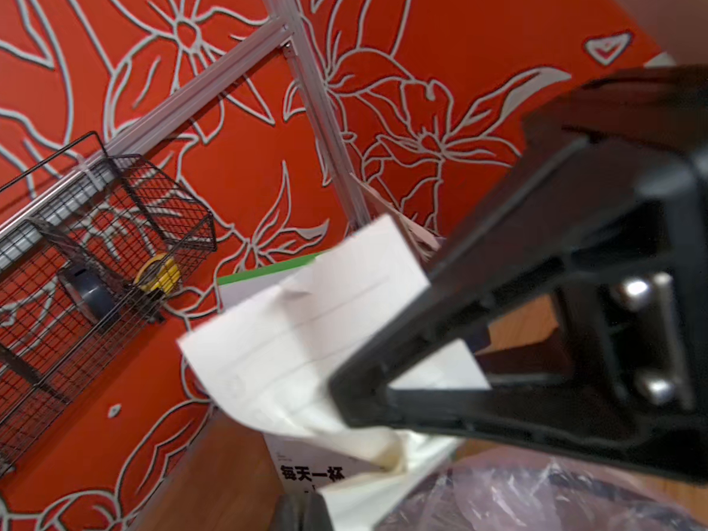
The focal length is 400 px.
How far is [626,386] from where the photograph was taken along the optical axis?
0.09 metres

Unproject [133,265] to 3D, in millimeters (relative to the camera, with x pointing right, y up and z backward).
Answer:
(-309, 0, -525)

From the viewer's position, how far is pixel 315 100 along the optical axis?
2.478 feet

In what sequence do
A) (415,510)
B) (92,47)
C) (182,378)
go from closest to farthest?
(415,510) < (92,47) < (182,378)

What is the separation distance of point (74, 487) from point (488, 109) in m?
0.78

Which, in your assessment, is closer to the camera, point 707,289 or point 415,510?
point 707,289

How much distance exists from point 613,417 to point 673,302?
1.27 inches

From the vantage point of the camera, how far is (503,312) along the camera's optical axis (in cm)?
8.4

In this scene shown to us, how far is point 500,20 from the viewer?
55.5 cm

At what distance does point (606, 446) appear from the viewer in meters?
0.09

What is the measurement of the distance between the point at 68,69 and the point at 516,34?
1.809 feet

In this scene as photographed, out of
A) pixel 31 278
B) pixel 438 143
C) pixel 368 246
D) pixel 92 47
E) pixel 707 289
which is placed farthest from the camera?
pixel 438 143

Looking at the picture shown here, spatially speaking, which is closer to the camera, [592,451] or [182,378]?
[592,451]

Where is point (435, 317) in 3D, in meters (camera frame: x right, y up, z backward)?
(0.017, -0.011, -0.089)

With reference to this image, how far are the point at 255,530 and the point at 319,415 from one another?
18.80 inches

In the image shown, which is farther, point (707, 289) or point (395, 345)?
point (395, 345)

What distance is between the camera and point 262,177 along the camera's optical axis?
2.293ft

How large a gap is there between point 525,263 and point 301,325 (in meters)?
0.05

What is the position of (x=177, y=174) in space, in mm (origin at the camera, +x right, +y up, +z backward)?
(-262, 125, -569)

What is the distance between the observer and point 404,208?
2.801 ft

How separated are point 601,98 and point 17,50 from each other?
1.784 ft

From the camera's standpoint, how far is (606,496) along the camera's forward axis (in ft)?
0.61

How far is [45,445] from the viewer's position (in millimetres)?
461
